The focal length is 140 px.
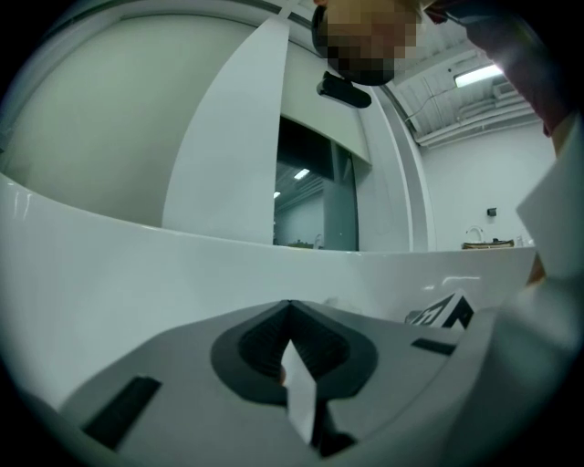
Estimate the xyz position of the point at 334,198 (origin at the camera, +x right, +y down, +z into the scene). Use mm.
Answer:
(348, -299, 1099)

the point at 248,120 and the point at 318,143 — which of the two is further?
the point at 318,143

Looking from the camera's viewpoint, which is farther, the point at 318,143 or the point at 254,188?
the point at 318,143

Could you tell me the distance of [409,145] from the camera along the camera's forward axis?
1086mm

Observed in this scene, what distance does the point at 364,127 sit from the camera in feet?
2.91

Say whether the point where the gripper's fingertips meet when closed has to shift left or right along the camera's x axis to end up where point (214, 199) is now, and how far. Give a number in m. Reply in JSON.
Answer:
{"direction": "left", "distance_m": 0.157}

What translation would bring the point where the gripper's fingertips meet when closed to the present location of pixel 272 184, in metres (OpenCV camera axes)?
(-0.054, -0.167, 0.194)

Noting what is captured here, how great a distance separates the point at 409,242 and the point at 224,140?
41.17 inches

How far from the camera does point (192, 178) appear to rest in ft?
0.71

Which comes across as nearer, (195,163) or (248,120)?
(195,163)

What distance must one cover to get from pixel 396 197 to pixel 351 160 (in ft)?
1.59

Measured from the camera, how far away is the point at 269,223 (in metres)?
0.29

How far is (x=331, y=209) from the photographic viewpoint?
1.11m

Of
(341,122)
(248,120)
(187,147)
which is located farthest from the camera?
(341,122)

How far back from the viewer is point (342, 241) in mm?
1056

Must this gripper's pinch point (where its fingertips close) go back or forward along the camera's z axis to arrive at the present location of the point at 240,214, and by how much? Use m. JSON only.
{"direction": "forward", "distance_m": 0.153}

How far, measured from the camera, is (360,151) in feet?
2.70

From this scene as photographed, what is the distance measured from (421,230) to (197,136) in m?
1.66

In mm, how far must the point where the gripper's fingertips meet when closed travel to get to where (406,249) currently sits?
959

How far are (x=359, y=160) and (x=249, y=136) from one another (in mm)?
993

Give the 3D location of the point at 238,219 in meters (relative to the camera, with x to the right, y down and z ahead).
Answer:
(-0.106, -0.029, 0.260)

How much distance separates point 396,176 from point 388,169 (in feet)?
0.27

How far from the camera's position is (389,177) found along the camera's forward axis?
31.51 inches

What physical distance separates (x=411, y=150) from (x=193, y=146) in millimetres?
1862

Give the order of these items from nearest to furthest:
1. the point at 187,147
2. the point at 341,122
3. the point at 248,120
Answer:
the point at 187,147 < the point at 248,120 < the point at 341,122

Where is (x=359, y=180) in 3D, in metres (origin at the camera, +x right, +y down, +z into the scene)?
(0.524, -0.427, 0.984)

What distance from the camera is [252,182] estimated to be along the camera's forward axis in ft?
0.92
